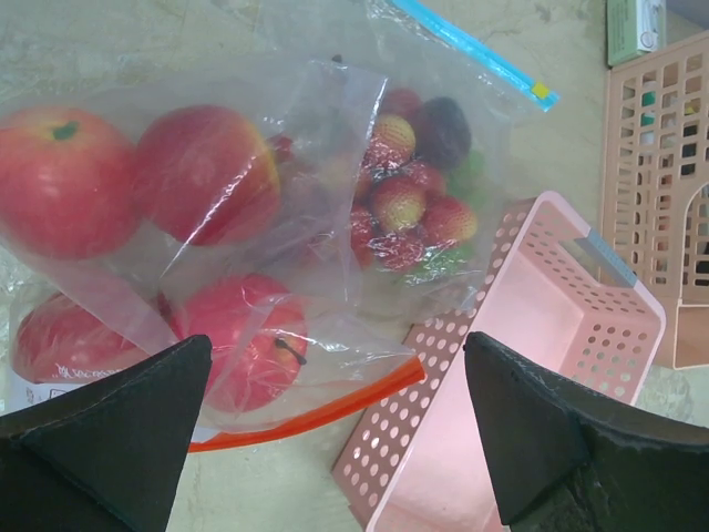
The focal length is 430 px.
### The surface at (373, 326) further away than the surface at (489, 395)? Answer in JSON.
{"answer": true}

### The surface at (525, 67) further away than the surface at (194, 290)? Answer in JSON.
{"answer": true}

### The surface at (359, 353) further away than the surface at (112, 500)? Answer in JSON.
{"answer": true}

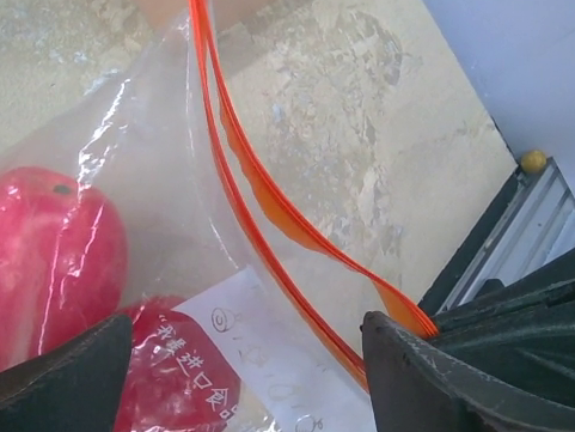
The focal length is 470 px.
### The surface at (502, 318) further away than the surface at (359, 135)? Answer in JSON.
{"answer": false}

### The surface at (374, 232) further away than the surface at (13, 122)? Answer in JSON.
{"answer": true}

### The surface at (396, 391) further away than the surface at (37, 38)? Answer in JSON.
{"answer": false}

